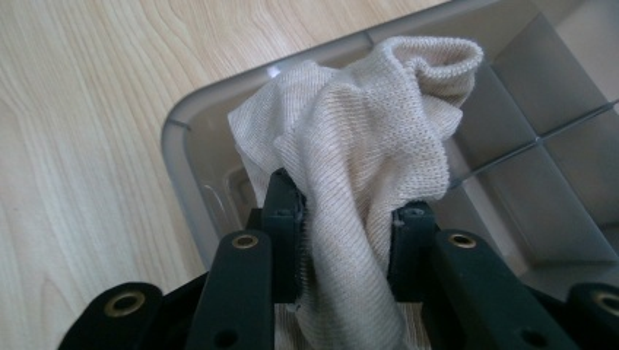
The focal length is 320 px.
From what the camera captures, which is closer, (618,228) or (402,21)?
(402,21)

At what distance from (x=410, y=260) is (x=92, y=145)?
204 mm

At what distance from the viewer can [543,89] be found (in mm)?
220

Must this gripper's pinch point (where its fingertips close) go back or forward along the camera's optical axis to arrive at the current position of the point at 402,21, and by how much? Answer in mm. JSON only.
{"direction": "forward", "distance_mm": 38}

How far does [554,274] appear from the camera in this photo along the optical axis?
19.1 centimetres

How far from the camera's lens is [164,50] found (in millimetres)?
221

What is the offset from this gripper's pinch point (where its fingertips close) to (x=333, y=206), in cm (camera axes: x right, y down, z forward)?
(-0.3, -0.1, -3.3)

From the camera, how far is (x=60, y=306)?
0.567ft

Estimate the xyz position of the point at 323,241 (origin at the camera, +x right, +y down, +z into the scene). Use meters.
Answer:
(0.004, 0.016, 0.079)

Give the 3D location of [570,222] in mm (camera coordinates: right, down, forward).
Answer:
(151, 27, 181)

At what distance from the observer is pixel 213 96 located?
5.09 inches

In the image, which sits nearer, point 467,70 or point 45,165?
point 467,70

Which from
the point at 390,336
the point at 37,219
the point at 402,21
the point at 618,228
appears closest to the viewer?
the point at 390,336

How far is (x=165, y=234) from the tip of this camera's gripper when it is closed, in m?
0.124

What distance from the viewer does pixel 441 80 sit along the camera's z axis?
83mm

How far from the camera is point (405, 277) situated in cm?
8.1

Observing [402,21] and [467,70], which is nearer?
[467,70]

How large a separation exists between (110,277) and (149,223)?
36 mm

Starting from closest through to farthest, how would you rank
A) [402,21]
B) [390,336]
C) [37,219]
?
[390,336], [402,21], [37,219]

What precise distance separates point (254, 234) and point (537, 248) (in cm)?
21.1

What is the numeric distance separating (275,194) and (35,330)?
178 millimetres

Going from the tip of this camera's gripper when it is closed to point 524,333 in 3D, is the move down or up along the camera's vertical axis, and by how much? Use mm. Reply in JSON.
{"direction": "down", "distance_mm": 16}

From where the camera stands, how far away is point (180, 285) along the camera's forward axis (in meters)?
0.182

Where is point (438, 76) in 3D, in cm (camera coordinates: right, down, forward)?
(3.4, -2.6, 8.2)

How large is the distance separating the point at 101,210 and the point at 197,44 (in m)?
0.129

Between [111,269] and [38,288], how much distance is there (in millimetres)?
38

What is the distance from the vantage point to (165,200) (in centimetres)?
19.4
